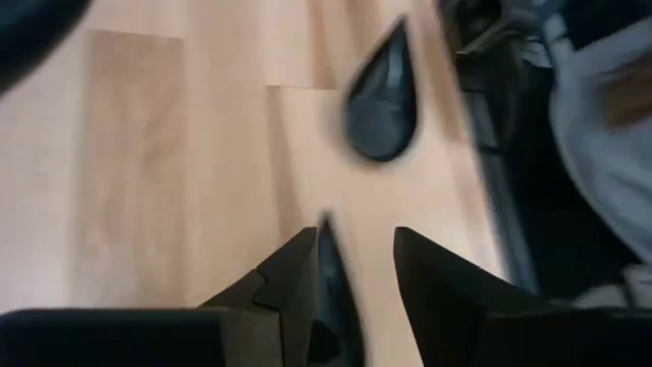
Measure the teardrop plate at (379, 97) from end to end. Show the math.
True size ≈ 7.4 cm
Opposite edges: (380, 44), (380, 162)
Size in the image = 162 - 44 = 118 px
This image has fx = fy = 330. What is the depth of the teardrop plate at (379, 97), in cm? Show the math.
Depth = focal length × true size / size in the image = 330 × 7.4 / 118 = 20.7 cm
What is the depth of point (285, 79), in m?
0.20
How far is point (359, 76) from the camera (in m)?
0.21
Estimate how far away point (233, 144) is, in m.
0.18
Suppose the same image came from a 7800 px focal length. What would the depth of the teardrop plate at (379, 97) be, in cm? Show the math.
Depth = focal length × true size / size in the image = 7800 × 7.4 / 118 = 489.2 cm
